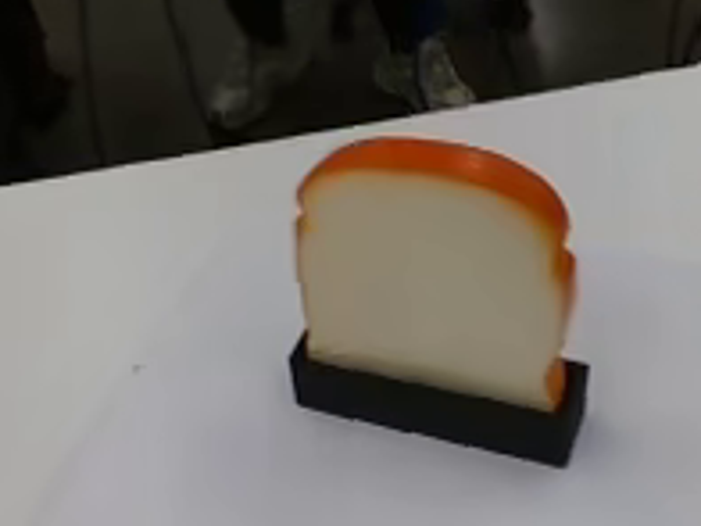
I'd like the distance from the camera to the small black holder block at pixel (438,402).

Looks like 42.7 cm.

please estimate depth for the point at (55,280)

It's roughly 69.5 cm from the lens.

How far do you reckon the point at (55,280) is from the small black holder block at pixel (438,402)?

~35.2 cm

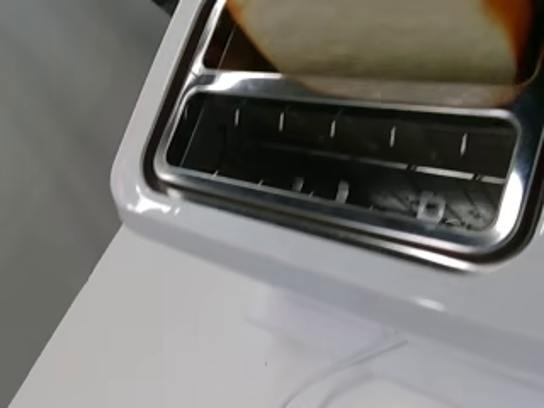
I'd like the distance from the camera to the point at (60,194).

Looks like 93.9 cm.

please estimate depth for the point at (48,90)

It's roughly 92.5 cm from the lens.

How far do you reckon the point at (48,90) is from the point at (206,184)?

~83.3 cm

